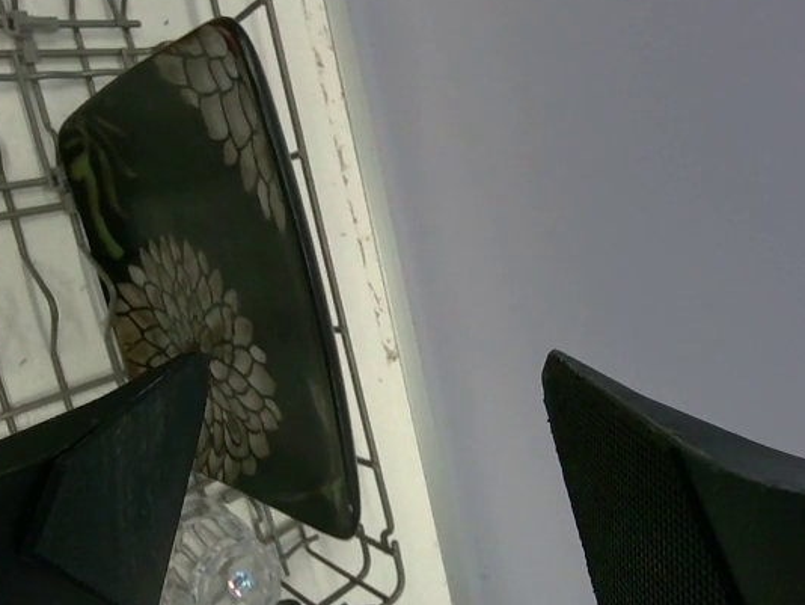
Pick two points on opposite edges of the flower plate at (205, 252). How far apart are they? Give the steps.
Actual size ≈ 19.4 cm
Edges: (143, 61), (284, 513)
Size in pixels = √((284 − 143)² + (513 − 61)²) = 473 px
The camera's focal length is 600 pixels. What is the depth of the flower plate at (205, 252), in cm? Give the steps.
Depth = focal length × actual size / size in pixels = 600 × 19.4 / 473 = 24.6 cm
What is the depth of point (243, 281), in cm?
24.8
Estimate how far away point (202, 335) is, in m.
0.292
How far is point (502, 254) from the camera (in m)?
0.422
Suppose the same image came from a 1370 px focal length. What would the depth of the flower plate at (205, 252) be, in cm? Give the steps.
Depth = focal length × actual size / size in pixels = 1370 × 19.4 / 473 = 56.2 cm
